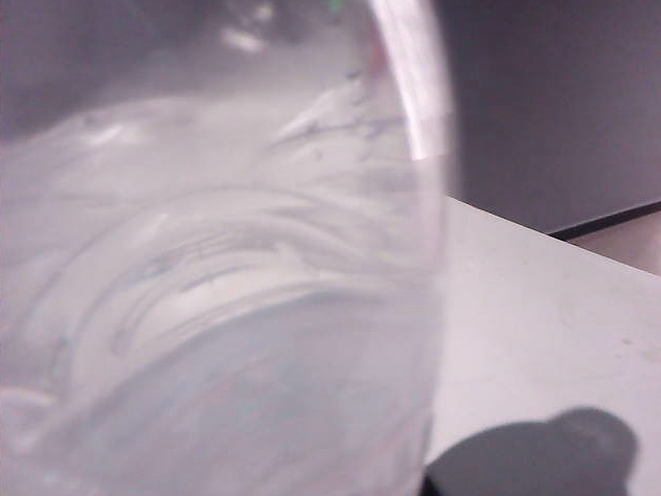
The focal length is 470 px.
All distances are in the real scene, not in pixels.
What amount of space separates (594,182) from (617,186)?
0.137m

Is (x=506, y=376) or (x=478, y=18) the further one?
(x=478, y=18)

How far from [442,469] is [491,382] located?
0.060m

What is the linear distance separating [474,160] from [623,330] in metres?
1.297

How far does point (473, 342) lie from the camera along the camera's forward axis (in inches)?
10.96

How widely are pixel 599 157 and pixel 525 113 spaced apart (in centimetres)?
43.1

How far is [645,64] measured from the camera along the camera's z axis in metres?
1.600

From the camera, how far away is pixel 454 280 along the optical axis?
0.336m

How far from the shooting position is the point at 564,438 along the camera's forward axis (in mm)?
218

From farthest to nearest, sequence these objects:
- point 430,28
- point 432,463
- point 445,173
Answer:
point 445,173 → point 430,28 → point 432,463

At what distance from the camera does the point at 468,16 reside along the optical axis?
4.168 ft

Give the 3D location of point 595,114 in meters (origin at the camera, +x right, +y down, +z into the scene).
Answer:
(0.899, -0.452, 1.613)

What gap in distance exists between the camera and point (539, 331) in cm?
28.3

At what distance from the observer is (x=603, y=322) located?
0.285 metres

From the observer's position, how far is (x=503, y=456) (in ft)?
0.695

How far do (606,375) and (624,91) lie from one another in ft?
5.657

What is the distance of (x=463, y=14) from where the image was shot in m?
1.265

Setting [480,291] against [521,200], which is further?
[521,200]

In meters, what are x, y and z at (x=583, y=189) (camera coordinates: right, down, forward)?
(0.933, -0.215, 1.758)

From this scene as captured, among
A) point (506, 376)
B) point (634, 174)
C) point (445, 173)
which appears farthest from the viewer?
point (634, 174)

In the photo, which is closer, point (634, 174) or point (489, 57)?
point (489, 57)

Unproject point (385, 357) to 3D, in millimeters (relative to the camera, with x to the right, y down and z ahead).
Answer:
(30, 60, 262)

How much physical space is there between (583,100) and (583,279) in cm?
149.3
